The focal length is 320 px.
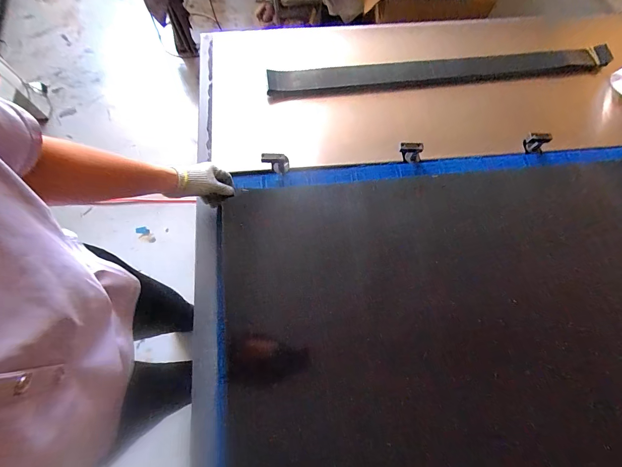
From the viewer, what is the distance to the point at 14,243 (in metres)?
0.23

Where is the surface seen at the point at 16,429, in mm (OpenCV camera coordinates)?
(-208, 139, 226)

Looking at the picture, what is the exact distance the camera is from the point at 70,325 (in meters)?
0.28

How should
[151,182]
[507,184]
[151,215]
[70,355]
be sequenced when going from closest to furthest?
[70,355]
[151,182]
[507,184]
[151,215]

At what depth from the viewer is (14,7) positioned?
1361mm

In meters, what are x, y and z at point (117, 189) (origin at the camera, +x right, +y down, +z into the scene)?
(-0.322, -0.073, 0.531)

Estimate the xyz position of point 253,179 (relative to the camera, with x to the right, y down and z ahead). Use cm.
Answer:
(-12.7, -11.8, 70.2)

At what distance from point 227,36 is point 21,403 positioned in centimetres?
86.9

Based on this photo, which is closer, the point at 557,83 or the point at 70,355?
the point at 70,355

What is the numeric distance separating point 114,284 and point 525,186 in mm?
813

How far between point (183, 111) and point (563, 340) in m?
1.61

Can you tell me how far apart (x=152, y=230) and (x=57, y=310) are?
1.15 metres

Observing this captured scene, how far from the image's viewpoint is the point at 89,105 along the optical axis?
136.7 cm

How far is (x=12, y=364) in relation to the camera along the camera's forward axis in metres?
0.22

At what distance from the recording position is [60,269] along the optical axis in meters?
0.28

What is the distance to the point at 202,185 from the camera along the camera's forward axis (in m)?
0.59

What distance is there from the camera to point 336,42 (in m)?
0.86

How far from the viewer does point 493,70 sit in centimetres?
80.1

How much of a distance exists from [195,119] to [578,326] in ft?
5.16

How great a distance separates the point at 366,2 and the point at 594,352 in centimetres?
144.4

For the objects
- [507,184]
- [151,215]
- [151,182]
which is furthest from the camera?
[151,215]

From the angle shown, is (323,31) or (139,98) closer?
(323,31)

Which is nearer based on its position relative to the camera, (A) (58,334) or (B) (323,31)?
(A) (58,334)
